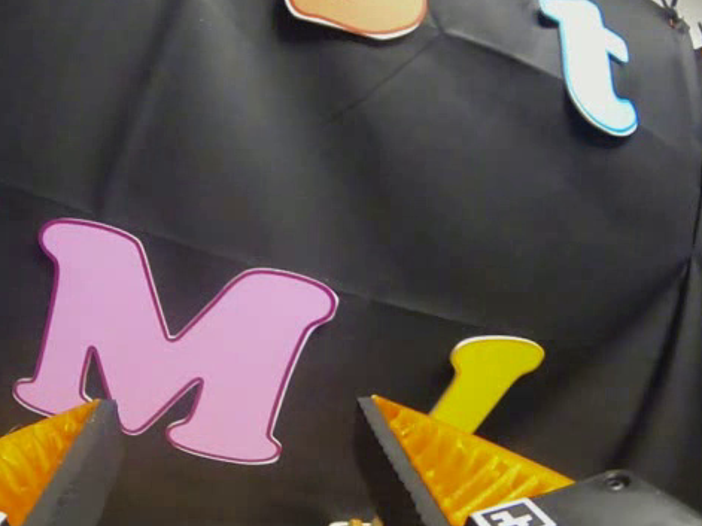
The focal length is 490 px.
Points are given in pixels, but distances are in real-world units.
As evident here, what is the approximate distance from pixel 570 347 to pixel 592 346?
0.053 metres

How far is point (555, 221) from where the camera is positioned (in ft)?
2.159

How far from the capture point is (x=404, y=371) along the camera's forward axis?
0.621 metres

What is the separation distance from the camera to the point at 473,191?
62.0cm

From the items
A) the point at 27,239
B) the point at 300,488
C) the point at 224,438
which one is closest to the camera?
the point at 27,239

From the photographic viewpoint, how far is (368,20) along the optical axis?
59.1cm

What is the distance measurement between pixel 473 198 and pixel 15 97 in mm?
611

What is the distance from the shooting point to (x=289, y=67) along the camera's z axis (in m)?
0.560

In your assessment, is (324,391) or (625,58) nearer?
(324,391)

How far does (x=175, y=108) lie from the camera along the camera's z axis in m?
0.512

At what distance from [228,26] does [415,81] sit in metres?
0.265

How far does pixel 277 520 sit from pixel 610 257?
68.5 centimetres

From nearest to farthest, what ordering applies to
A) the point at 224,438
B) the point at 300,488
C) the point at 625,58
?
the point at 224,438
the point at 300,488
the point at 625,58

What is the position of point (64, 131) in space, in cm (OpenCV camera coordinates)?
(-33.4, -17.2, 47.0)

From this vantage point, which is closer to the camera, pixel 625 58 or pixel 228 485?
pixel 228 485

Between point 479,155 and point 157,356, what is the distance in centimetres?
50.5

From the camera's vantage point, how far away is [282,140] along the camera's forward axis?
0.554 metres

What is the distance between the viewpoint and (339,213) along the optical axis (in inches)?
22.62

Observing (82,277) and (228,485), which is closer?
(82,277)

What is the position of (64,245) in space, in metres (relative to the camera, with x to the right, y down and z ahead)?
(-0.326, -0.016, 0.479)

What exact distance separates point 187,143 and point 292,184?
5.41 inches

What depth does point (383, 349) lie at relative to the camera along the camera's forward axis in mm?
606

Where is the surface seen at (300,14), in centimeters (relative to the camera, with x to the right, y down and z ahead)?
(-5.2, -37.8, 56.5)
